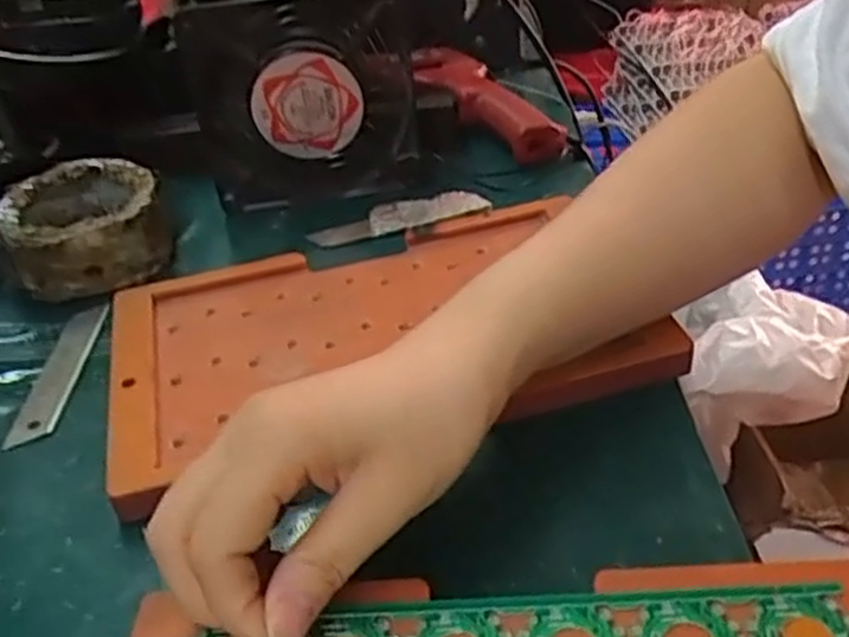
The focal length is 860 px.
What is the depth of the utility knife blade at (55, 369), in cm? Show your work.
Edges: (93, 307), (24, 444)
Real size: about 7.1 cm
Size in the image = sqrt((93 - 24)^2 + (444 - 307)^2) = 153 px
Depth = focal length * real size / size in the image = 860 * 7.1 / 153 = 39.9 cm
